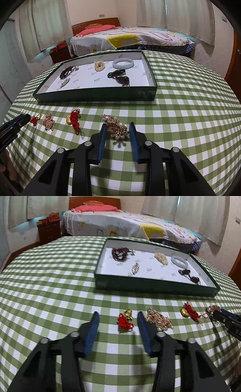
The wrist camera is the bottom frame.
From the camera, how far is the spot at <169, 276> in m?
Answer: about 0.252 meters
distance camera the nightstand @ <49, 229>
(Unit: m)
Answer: about 1.312 meters
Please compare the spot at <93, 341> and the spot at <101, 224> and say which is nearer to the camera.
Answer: the spot at <93, 341>
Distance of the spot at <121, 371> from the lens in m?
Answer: about 0.102 meters
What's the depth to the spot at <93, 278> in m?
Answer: about 0.212 meters
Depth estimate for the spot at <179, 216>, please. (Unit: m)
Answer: about 1.195 meters
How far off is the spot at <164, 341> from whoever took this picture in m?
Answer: about 0.068 meters
